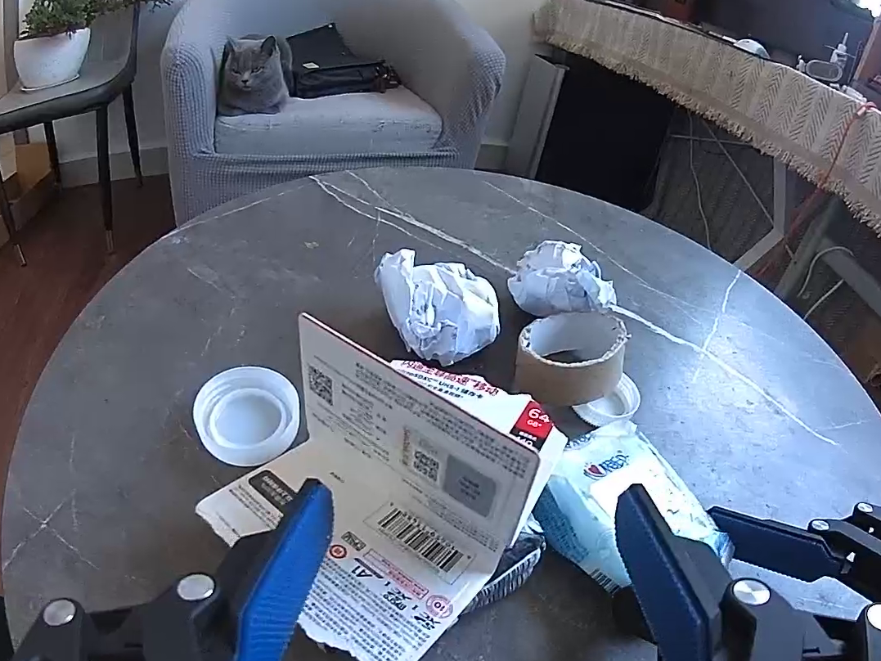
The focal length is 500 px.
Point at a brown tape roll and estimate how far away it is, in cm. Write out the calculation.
Pixel: (595, 339)
Endpoints: (517, 359), (623, 359)
Size in pixels = 623 - 517 = 106 px
Physical size ≈ 4.5 cm
Depth = focal length · physical size / size in pixels = 500 · 4.5 / 106 = 21.2 cm
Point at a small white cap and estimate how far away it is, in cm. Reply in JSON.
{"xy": [618, 405], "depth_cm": 21.9}
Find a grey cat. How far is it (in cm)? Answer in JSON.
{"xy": [254, 65], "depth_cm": 74.9}
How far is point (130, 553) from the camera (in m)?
0.13
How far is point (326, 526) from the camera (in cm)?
10.9
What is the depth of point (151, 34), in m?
1.01
